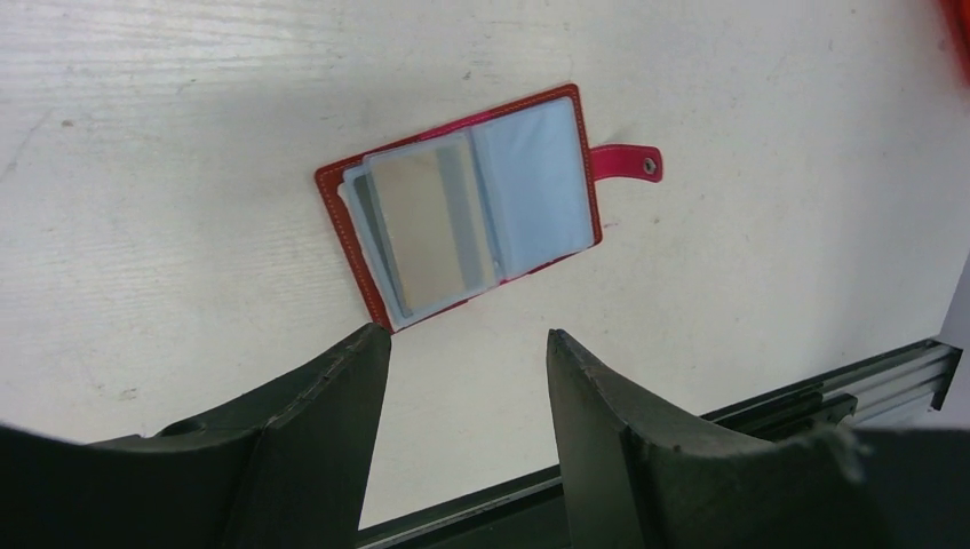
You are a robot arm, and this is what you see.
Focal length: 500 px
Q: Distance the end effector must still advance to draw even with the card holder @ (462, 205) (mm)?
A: 132 millimetres
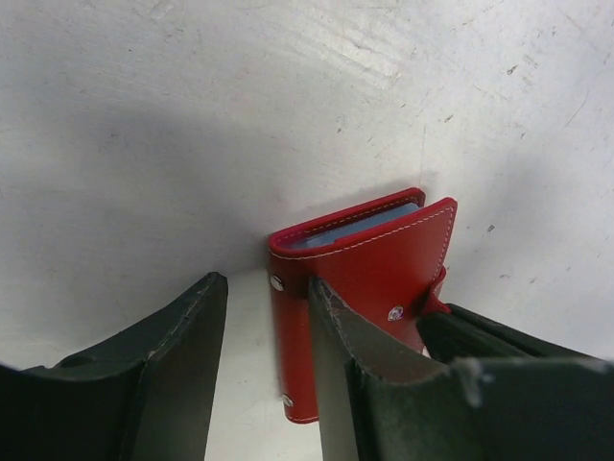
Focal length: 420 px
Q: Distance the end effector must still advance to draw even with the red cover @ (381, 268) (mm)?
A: 13 millimetres
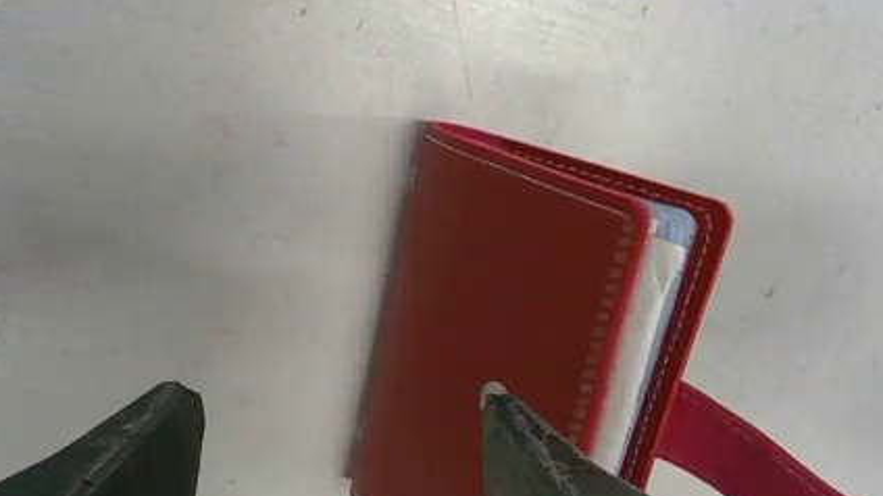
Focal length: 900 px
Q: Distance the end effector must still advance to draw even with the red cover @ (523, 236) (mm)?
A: 54 millimetres
